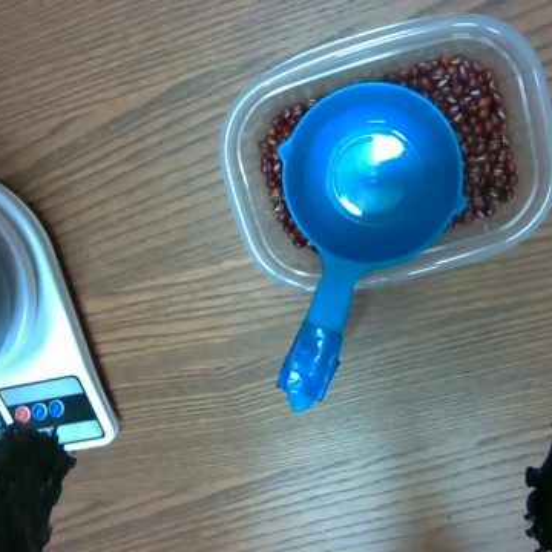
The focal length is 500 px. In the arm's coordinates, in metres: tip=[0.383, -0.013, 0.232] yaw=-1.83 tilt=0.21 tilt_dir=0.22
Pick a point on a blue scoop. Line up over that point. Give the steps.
Blue scoop: pixel (373, 158)
Where the gripper would land: (338, 268)
Offset right in the picture ≈ 0.016 m
Offset up in the picture ≈ 0.053 m
Picture right, in the arm's axes = (cos(yaw), sin(yaw)) = (cos(-1.83), sin(-1.83)) = (-0.256, -0.967)
Picture up, in the arm's axes = (-sin(yaw), cos(yaw)) = (0.967, -0.256)
Move = offset right * picture right + offset up * picture up = 0.016 * (-0.256, -0.967) + 0.053 * (0.967, -0.256) = (0.047, -0.029) m
Target = tip + move = (0.383, -0.013) + (0.047, -0.029) = (0.430, -0.042) m
Distance to move = sqrt(0.047^2 + (-0.029)^2) = 0.055 m
Lined up before moving (within 0.02 m)? 0.055 >= 0.02, so no
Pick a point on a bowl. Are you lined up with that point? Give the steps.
Bowl: pixel (351, 60)
Where the gripper would land: (338, 268)
Offset right in the picture ≈ 0.004 m
Offset up in the picture ≈ 0.099 m
Picture right, in the arm's axes = (cos(yaw), sin(yaw)) = (cos(-1.83), sin(-1.83)) = (-0.256, -0.967)
Picture up, in the arm's axes = (-sin(yaw), cos(yaw)) = (0.967, -0.256)
Move = offset right * picture right + offset up * picture up = 0.004 * (-0.256, -0.967) + 0.099 * (0.967, -0.256) = (0.095, -0.029) m
Target = tip + move = (0.383, -0.013) + (0.095, -0.029) = (0.478, -0.042) m
Distance to move = sqrt(0.095^2 + (-0.029)^2) = 0.099 m
Lined up (within 0.02 m)? 0.099 >= 0.02, so no
